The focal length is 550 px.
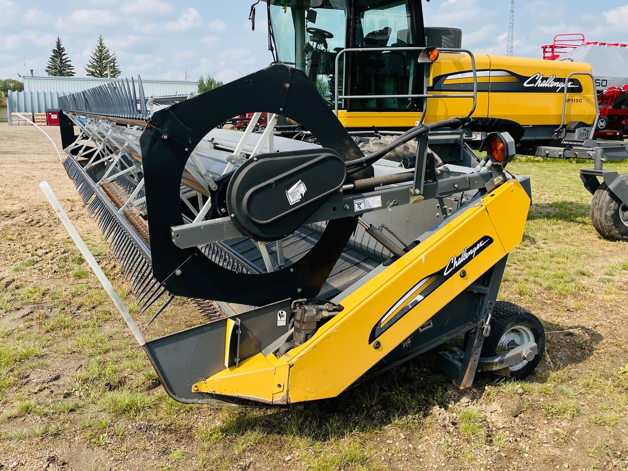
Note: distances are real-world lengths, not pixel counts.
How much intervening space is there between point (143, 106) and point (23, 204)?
578 cm

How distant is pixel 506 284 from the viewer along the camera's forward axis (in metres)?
4.78

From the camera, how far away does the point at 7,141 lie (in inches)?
807

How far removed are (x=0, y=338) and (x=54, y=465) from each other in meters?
1.55

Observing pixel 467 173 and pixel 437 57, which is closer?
pixel 467 173

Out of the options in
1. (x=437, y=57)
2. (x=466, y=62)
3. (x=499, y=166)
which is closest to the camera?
(x=499, y=166)

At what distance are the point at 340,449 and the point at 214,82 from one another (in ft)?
95.7

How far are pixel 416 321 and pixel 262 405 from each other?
79cm

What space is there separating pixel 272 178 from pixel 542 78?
5533 mm

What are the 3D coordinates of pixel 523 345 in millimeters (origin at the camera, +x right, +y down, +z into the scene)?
(1142, 600, 3061)

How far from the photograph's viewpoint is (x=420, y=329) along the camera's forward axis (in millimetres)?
2745

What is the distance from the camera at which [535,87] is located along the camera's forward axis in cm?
662

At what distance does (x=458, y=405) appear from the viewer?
2.84 meters

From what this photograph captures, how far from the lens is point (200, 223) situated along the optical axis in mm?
2252

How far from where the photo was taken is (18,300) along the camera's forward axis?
4.30 m

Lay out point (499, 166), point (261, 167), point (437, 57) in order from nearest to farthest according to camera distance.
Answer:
point (261, 167), point (499, 166), point (437, 57)

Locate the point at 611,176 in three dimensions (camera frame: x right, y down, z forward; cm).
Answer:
(314, -62, 584)

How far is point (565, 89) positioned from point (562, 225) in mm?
1686

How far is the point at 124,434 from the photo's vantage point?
2653 millimetres

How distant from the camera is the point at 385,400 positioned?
290cm

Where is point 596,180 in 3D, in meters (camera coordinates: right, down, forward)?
(3.12, -0.61, 6.12)

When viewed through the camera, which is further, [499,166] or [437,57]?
[437,57]
